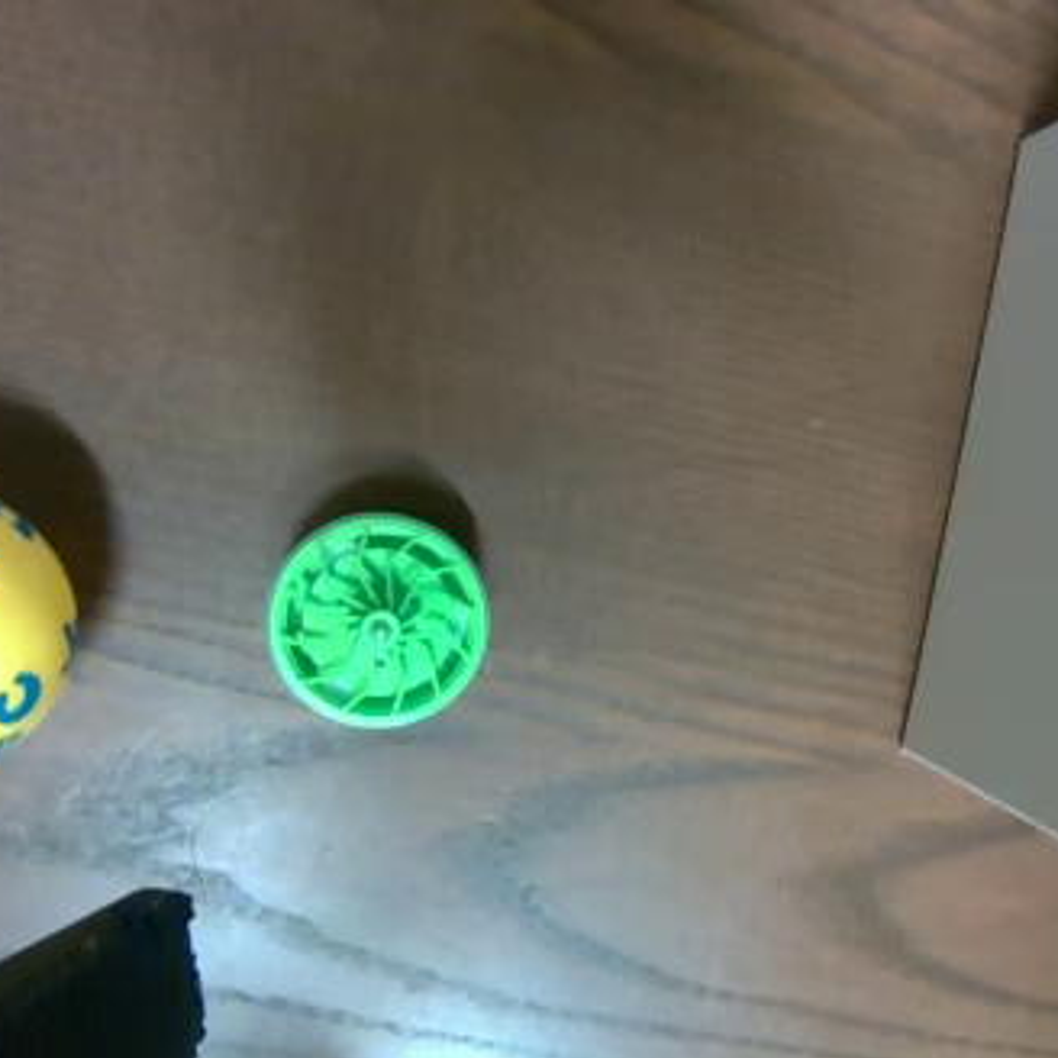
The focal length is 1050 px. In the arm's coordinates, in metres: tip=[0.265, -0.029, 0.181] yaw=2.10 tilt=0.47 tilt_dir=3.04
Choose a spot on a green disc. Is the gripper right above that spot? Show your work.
Green disc: pixel (375, 617)
Going straight down, the gripper lands at: (476, 665)
Gap right in the picture ≈ -0.024 m
Gap up in the picture ≈ 0.013 m
Picture right, in the arm's axes = (cos(yaw), sin(yaw)) = (cos(2.10), sin(2.10)) = (-0.505, 0.863)
Picture up, in the arm's axes = (-sin(yaw), cos(yaw)) = (-0.863, -0.505)
Move = gap right · picture right + gap up · picture up = -0.024 · (-0.505, 0.863) + 0.013 · (-0.863, -0.505) = (0.001, -0.027) m
Goal = tip + move = (0.265, -0.029) + (0.001, -0.027) = (0.266, -0.056) m
Length of the move = √(0.001² + (-0.027)²) = 0.027 m
Lined up (within 0.02 m)? 0.027 ≥ 0.02, so no
